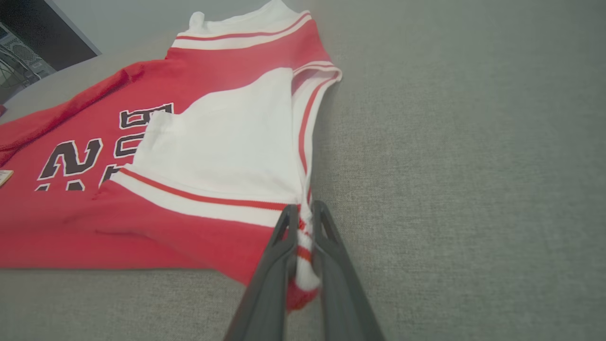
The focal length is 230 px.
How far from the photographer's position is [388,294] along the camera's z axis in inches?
4.38

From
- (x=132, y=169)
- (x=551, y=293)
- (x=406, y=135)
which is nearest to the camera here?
(x=551, y=293)

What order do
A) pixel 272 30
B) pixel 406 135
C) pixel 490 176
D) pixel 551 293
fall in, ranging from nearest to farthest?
pixel 551 293
pixel 490 176
pixel 406 135
pixel 272 30

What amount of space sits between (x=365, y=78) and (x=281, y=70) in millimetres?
63

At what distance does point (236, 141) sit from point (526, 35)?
0.746ft

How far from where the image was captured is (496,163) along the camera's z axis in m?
0.125

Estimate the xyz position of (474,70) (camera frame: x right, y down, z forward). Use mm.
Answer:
(119, -83, 157)

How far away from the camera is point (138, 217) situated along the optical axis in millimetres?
143

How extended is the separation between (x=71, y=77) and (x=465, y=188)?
0.539 m

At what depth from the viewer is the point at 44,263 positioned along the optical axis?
0.162 meters

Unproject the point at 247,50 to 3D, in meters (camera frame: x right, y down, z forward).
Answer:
(-0.050, -0.128, 0.211)

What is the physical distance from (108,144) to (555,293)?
0.316 metres

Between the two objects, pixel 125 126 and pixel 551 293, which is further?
pixel 125 126

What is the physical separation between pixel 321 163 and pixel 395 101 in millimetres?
68

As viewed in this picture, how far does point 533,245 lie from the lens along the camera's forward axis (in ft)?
0.346

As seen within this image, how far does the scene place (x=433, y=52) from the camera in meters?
0.173

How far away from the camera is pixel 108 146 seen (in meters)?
0.202

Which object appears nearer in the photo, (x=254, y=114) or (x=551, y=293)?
(x=551, y=293)

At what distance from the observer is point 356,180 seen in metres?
0.137

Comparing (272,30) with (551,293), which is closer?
(551,293)

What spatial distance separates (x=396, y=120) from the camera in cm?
15.0

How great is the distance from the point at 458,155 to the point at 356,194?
6.2 centimetres

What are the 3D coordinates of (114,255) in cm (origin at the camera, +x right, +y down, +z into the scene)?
(-12.0, 4.2, 14.7)
